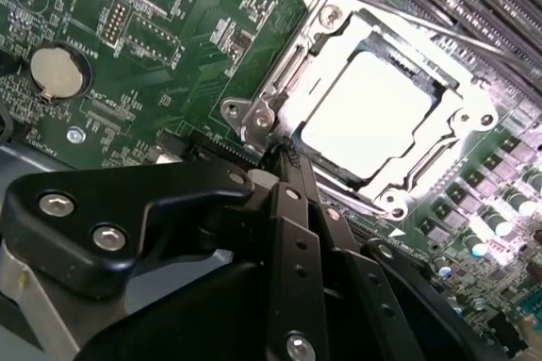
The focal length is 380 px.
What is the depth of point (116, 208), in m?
0.08
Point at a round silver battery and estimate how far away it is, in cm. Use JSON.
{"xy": [57, 73], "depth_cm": 14.6}
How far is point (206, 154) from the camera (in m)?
0.16
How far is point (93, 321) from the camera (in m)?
0.07
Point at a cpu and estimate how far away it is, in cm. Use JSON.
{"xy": [375, 111], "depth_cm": 15.1}
